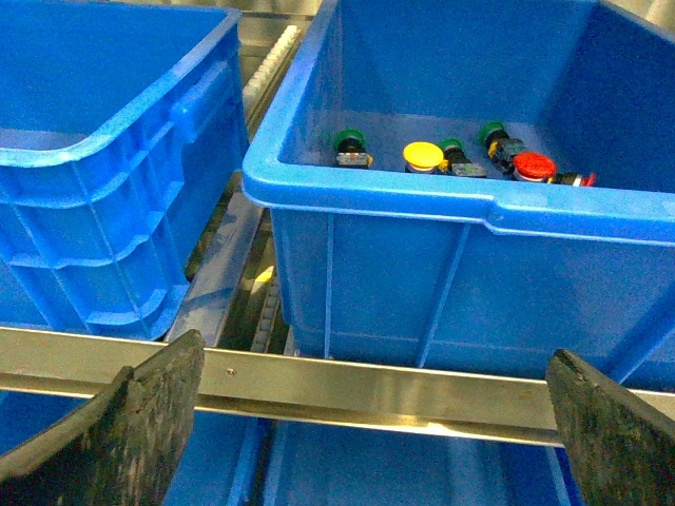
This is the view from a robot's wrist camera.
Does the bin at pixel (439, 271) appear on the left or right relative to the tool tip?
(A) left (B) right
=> (B) right
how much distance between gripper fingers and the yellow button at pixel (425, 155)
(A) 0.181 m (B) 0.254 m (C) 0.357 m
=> (C) 0.357 m
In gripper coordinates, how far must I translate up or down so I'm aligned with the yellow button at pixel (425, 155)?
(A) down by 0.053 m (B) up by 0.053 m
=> (A) down by 0.053 m
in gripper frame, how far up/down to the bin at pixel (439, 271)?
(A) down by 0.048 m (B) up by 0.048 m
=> (A) down by 0.048 m
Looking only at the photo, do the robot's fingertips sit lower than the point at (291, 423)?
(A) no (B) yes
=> (A) no
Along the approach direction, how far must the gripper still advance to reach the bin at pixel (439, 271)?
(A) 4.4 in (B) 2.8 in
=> (A) 4.4 in
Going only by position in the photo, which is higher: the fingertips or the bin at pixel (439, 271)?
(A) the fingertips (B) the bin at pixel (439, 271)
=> (B) the bin at pixel (439, 271)
